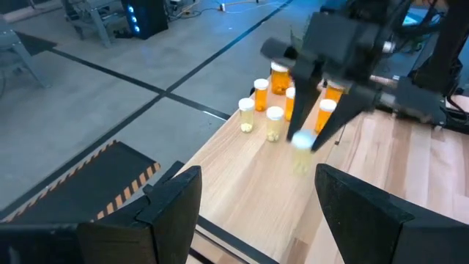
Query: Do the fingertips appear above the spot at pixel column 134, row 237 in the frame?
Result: yes
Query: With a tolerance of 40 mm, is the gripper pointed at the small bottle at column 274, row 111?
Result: no
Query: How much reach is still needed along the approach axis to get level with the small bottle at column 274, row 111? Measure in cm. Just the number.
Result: 27.9
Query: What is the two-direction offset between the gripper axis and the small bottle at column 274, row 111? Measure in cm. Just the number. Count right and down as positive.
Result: 5.0, 4.1
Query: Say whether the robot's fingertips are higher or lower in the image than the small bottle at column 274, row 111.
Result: lower
